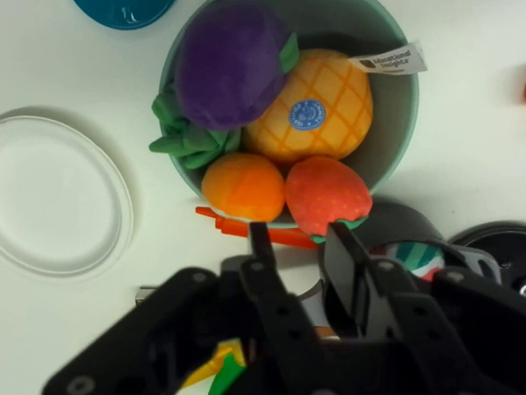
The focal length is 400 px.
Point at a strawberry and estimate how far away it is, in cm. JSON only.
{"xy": [326, 191], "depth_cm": 24.6}
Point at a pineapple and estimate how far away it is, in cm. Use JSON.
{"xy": [331, 101], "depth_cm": 26.1}
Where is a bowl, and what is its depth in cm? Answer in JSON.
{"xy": [395, 109], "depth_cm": 26.9}
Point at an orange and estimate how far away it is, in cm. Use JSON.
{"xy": [241, 186], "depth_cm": 25.9}
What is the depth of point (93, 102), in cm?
36.3
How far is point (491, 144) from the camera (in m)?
0.340
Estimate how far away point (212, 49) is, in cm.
22.1
